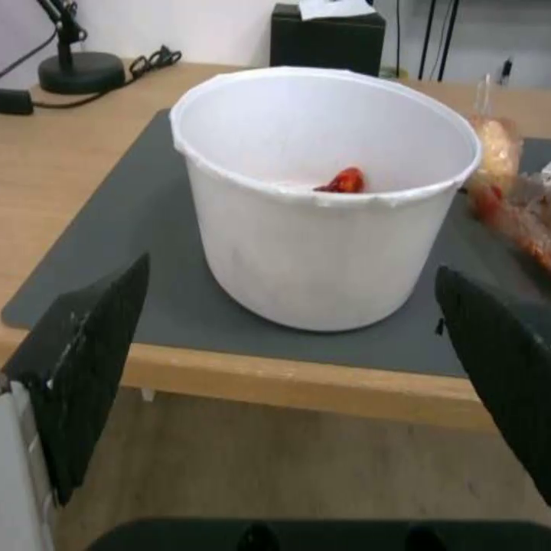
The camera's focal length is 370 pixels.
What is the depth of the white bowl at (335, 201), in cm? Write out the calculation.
Physical size ~ 20.4 cm
Edge pixels: (170, 114), (428, 250)
Apparent size = sqrt((428 - 170)**2 + (250 - 114)**2) = 292 px
Depth = focal length * physical size / apparent size = 370 * 20.4 / 292 = 25.8 cm
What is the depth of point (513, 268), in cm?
34.1
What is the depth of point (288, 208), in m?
0.220
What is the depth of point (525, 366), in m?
0.085
